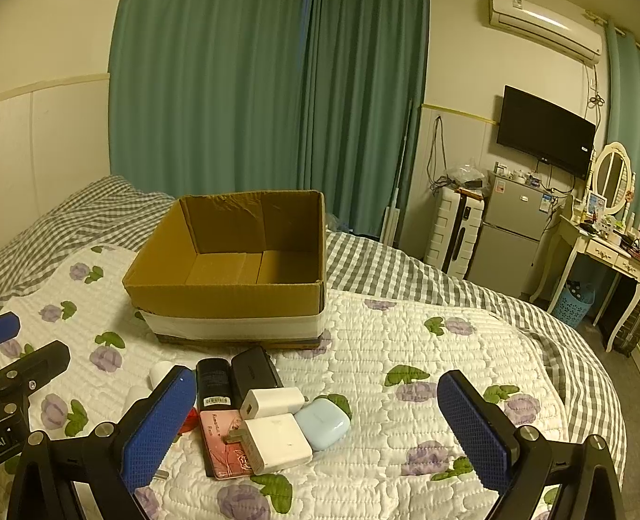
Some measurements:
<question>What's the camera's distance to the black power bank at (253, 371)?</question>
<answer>27.9 centimetres</answer>
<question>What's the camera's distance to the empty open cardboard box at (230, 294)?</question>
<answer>25.9 centimetres</answer>
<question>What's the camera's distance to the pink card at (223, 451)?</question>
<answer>19.8 centimetres</answer>
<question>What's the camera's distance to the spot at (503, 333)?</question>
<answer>32.1 centimetres</answer>
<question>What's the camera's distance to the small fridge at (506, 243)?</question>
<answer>145.7 centimetres</answer>
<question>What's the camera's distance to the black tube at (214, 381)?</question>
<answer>27.9 centimetres</answer>
